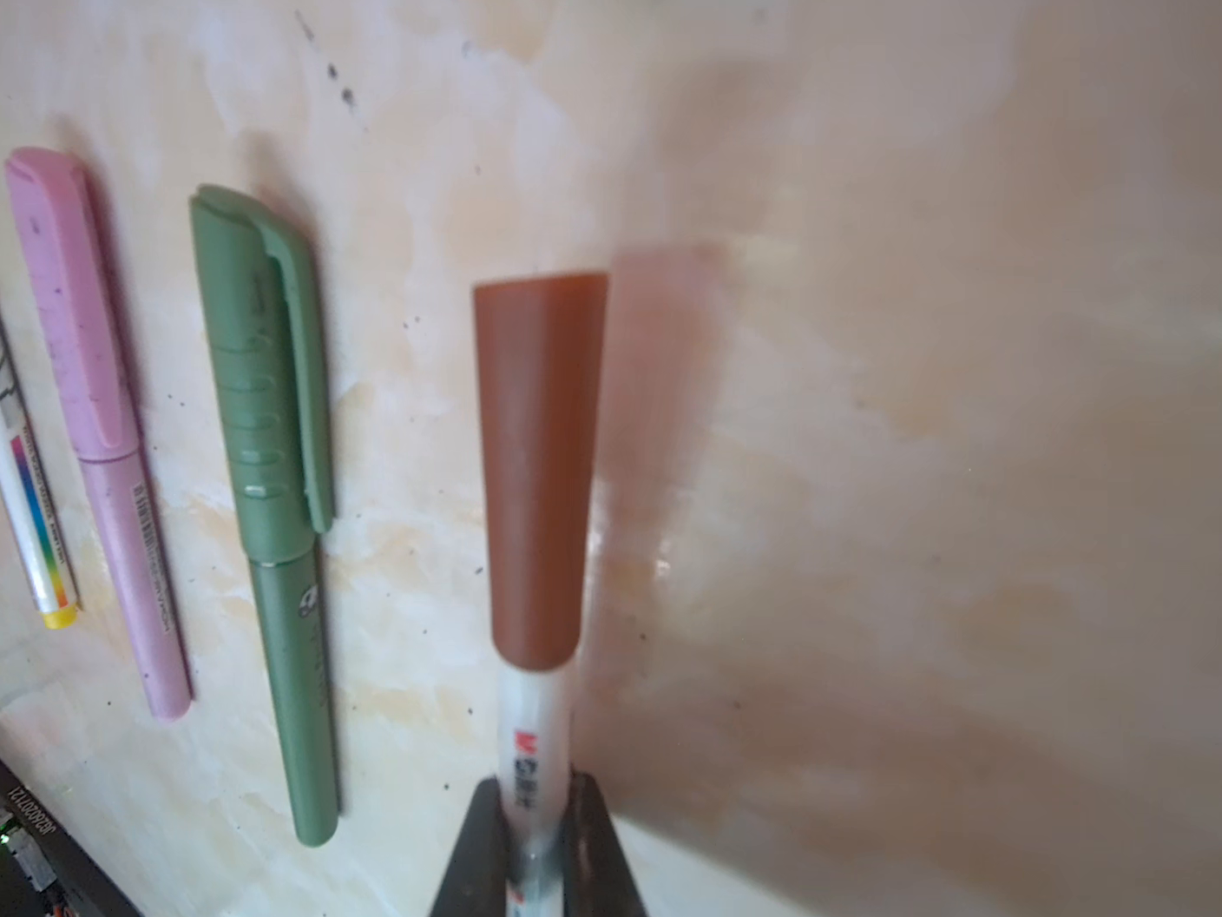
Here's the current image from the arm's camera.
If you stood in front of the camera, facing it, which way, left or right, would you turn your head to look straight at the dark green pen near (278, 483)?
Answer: right
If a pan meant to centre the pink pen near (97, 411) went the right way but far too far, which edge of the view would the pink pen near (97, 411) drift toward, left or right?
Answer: right
